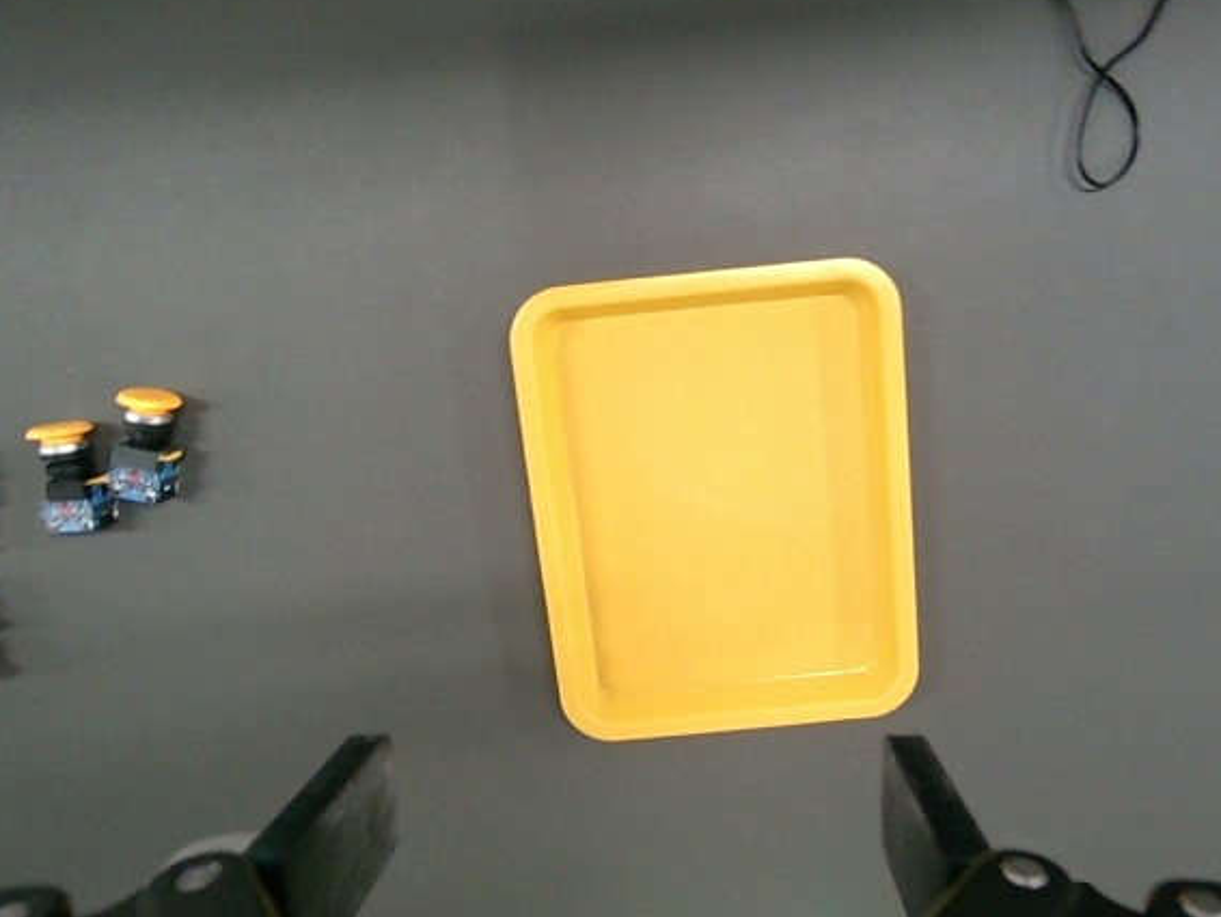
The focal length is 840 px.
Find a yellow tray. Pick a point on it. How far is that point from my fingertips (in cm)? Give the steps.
Where the fingertips would meet: pixel (622, 775), depth ≈ 16.4 cm
Yellow tray: pixel (710, 415), depth ≈ 60.3 cm
Ahead = object depth - fingertip depth = 60.3 - 16.4 = 43.9 cm
Right of the fingertips ≈ 3.5 cm
Down from the fingertips ≈ -10.0 cm
Total distance = √(ahead² + right² + down²) = √(43.9² + 3.5² + (-10.0)²) = 45.2 cm
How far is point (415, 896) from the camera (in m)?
0.687
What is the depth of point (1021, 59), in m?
0.558
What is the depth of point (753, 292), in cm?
56.9
